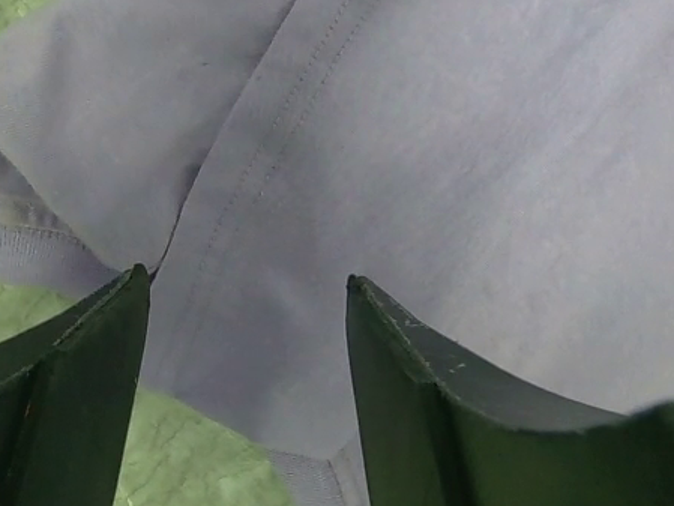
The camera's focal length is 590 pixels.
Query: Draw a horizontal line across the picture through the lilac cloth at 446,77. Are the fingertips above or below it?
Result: In the picture, the fingertips are below the lilac cloth at 446,77.
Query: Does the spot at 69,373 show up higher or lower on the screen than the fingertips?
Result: The spot at 69,373 is lower in the image.
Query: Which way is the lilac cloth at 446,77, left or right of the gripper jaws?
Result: Right, as far as I can tell.
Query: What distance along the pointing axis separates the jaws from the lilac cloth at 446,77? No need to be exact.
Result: That'd be 7 centimetres.
